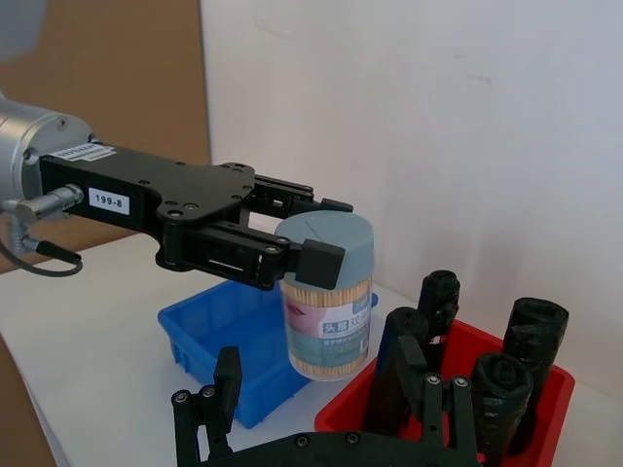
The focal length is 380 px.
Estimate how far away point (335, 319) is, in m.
0.184
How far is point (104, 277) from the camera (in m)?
0.649
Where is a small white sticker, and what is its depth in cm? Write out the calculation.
Pixel: (104, 199)
Endpoints: (89, 196), (128, 206)
Span in pixels = √((128 − 89)² + (206 − 196)²) = 40 px
Actual span ≈ 2.0 cm
Depth = focal length × actual span ÷ span in pixels = 380 × 2.0 ÷ 40 = 19.0 cm
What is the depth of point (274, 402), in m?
0.424
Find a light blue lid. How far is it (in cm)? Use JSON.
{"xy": [347, 231], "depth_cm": 18.6}
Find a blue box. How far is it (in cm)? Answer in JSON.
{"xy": [232, 313], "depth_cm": 55.4}
